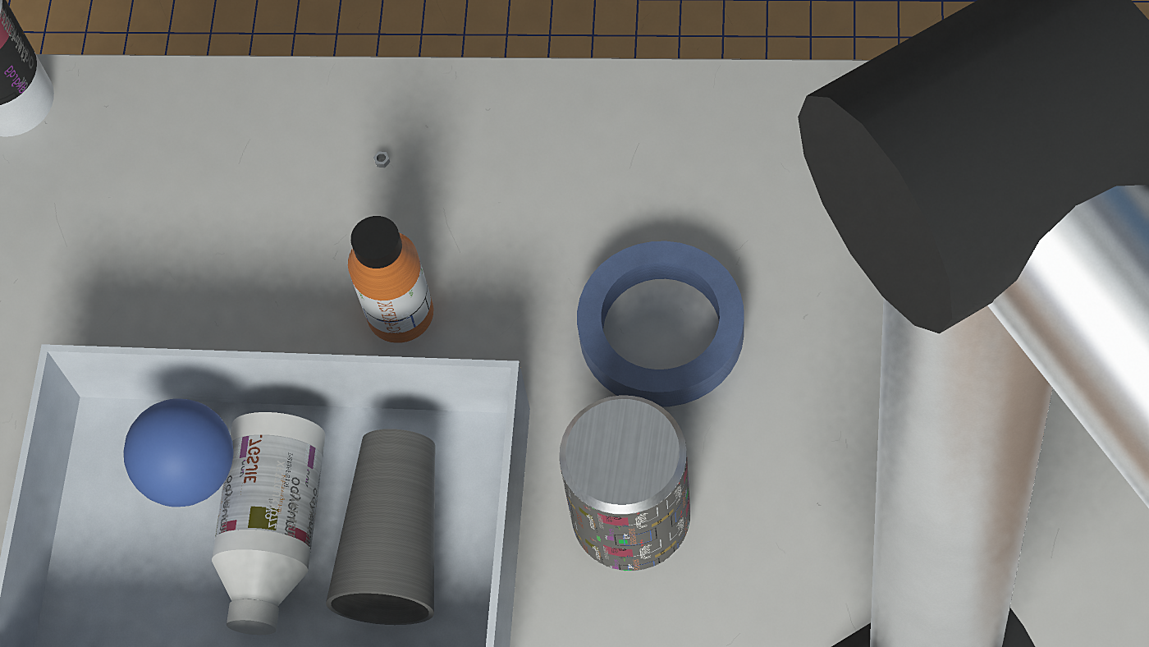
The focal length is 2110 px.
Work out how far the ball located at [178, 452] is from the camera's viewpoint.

1.25 m, roughly.

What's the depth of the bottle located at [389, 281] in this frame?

Looks like 1.31 m.

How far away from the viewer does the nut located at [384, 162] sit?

Close to 1.43 m.

